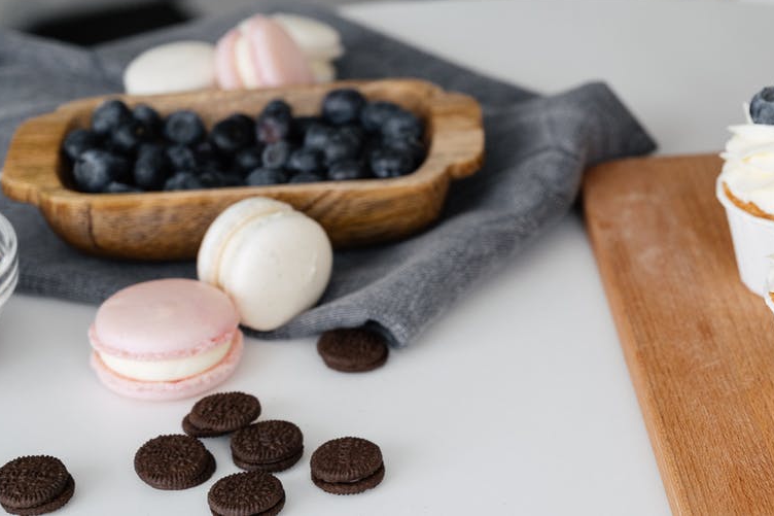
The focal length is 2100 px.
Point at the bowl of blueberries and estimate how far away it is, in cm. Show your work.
Pixel: (242, 158)
Opposite edges: (1, 179), (483, 146)
Apparent span = sqrt((483 - 1)**2 + (179 - 146)**2) = 483 px
Real span ~ 18.4 cm
Depth = focal length * real span / apparent span = 2100 * 18.4 / 483 = 80.0 cm
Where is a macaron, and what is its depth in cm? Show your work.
Pixel: (165, 339)
Opposite edges: (94, 349), (239, 331)
Apparent span = sqrt((239 - 94)**2 + (349 - 331)**2) = 146 px
Real span ~ 5.0 cm
Depth = focal length * real span / apparent span = 2100 * 5.0 / 146 = 71.9 cm
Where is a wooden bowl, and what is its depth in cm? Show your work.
Pixel: (198, 209)
Opposite edges: (8, 195), (483, 153)
Apparent span = sqrt((483 - 8)**2 + (195 - 153)**2) = 477 px
Real span ~ 17.8 cm
Depth = focal length * real span / apparent span = 2100 * 17.8 / 477 = 78.4 cm
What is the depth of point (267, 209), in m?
0.760
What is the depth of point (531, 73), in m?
0.976
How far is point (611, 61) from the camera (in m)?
0.988
